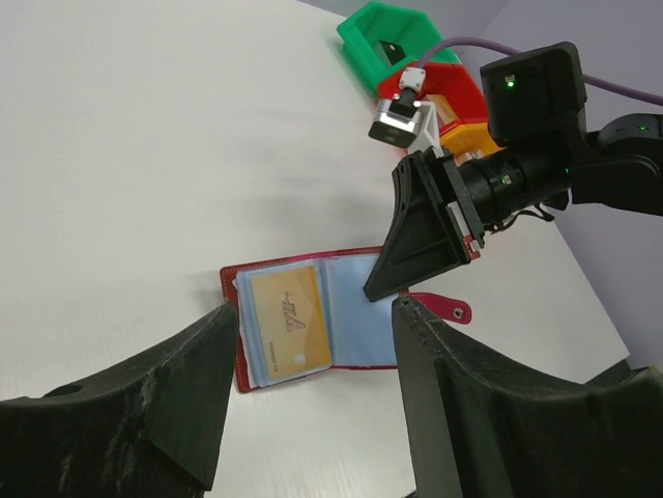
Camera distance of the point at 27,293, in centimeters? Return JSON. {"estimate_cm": 28.3}
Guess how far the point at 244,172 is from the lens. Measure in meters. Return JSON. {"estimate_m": 0.436}
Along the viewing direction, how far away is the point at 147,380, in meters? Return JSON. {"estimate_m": 0.077}
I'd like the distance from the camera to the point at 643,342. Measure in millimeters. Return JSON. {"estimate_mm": 702}
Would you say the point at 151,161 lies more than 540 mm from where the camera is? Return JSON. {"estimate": false}
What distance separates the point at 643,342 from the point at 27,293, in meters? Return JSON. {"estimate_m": 0.876}
